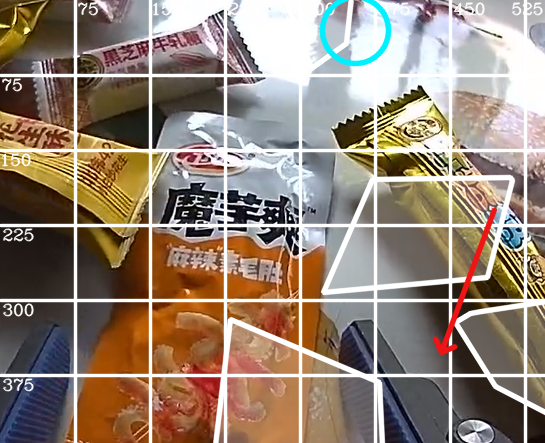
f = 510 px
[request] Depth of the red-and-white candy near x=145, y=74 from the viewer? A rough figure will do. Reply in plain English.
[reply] The range from the camera to the red-and-white candy near x=145, y=74 is 15 cm.
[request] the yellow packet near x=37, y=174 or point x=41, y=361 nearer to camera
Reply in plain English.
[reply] Between point x=41, y=361 and the yellow packet near x=37, y=174, the nearer to the camera turns out to be point x=41, y=361.
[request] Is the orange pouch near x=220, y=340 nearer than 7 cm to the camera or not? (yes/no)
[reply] no
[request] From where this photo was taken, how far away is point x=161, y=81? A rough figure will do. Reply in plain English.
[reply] Seen from the camera, point x=161, y=81 lies at a depth of 16 cm.
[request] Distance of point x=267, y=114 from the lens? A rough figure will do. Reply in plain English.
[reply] The image puts point x=267, y=114 at a depth of 17 cm.
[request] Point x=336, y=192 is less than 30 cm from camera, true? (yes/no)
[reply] yes
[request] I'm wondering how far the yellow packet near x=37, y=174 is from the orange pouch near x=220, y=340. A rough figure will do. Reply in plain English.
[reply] The vector from the orange pouch near x=220, y=340 to the yellow packet near x=37, y=174 has a length of 6 cm.
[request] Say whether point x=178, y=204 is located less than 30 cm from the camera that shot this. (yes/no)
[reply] yes
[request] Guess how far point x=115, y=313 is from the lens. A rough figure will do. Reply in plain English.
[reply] From the viewpoint of this photo, point x=115, y=313 is 12 cm away.
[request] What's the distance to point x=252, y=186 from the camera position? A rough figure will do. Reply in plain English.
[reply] From the lens, point x=252, y=186 is about 14 cm away.
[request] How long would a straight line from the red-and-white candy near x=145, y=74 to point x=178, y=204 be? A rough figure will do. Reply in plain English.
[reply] distance from the red-and-white candy near x=145, y=74 to point x=178, y=204 is roughly 5 cm
